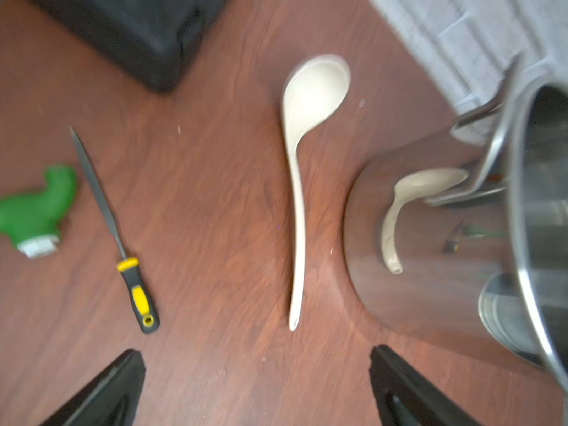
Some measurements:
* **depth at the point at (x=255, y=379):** 23.4 centimeters
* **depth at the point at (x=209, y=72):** 23.7 centimeters
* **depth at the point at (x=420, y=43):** 45.6 centimeters
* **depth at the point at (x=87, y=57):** 18.2 centimeters
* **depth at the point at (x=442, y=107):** 45.8 centimeters
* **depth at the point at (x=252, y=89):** 26.3 centimeters
